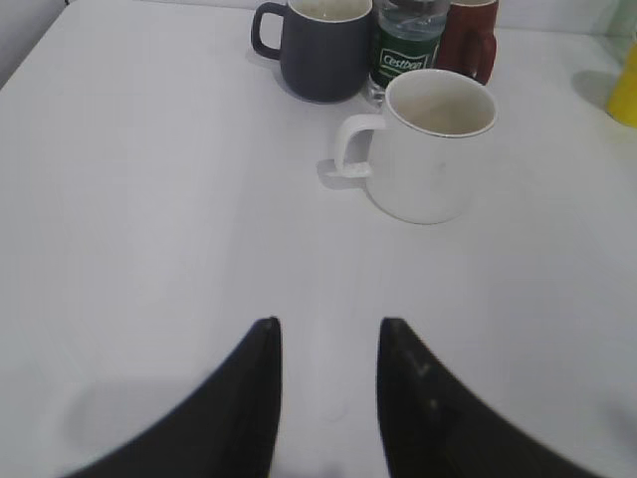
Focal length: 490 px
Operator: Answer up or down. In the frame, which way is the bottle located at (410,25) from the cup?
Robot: up
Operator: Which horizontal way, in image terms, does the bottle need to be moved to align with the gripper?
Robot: left
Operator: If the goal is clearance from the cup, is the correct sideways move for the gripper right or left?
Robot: left
